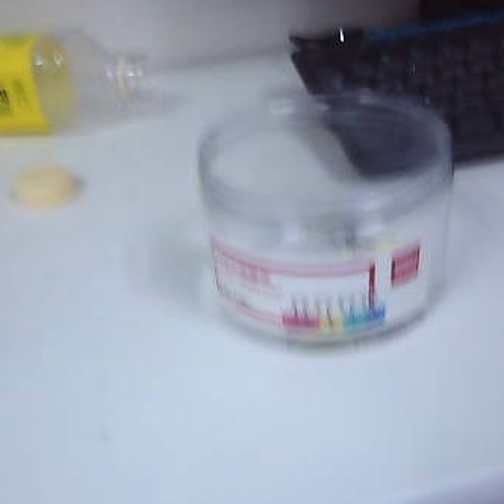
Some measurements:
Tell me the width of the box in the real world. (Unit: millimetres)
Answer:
Roughly 93 millimetres.
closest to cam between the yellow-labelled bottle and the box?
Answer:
The box.
